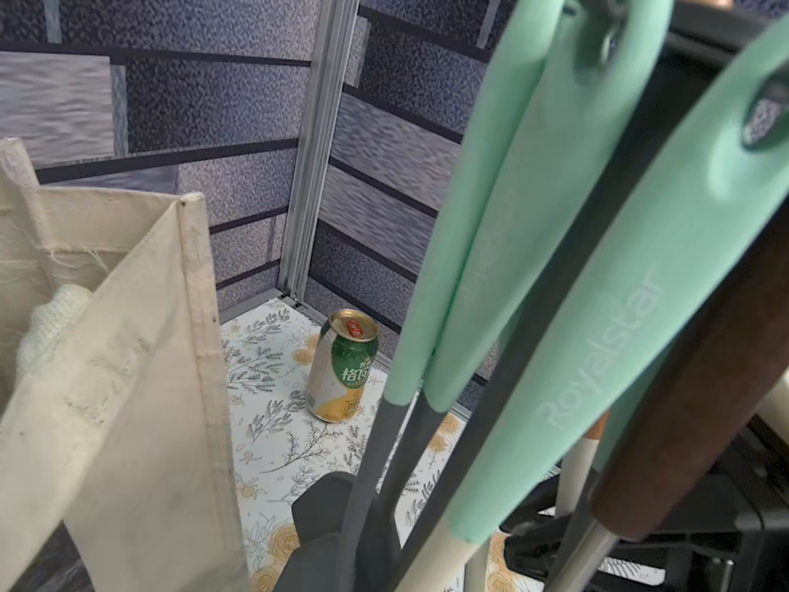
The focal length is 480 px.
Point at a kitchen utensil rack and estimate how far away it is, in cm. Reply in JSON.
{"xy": [699, 36], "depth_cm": 8.3}
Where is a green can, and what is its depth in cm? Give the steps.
Position in the image: (343, 367)
Edge pixels: (324, 421), (358, 311)
Size in pixels = sqrt((358 - 324)^2 + (421 - 311)^2) = 115 px
Actual size ≈ 12.4 cm
Distance from the camera = focal length * actual size / size in pixels = 480 * 12.4 / 115 = 51.8 cm
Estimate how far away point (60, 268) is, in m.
0.23
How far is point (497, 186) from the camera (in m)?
0.10
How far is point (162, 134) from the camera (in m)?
0.49
